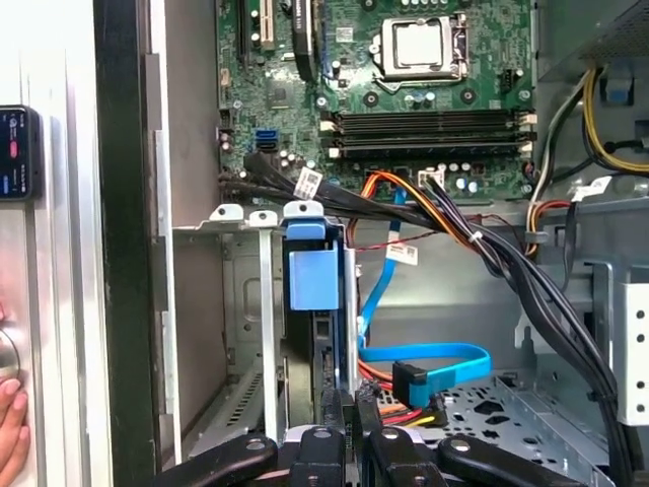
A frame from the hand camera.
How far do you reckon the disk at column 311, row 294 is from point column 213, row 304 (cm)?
14.5 centimetres
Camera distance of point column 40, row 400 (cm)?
34.9 centimetres
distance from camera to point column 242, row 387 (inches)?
11.3 inches
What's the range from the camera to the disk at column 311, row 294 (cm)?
17.7 centimetres
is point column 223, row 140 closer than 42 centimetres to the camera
Yes
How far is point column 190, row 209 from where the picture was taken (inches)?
9.7 inches
